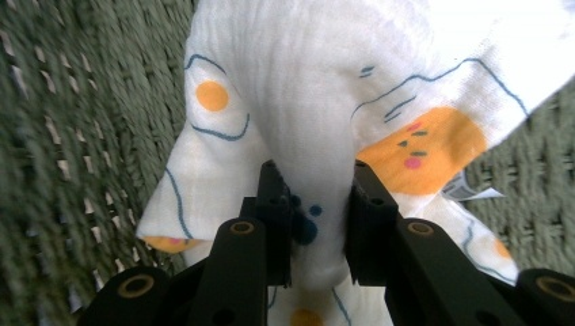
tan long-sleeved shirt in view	N.
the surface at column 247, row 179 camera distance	10.4 cm.
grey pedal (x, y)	Not found.
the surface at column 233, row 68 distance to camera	8.7 cm.
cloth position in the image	column 305, row 82
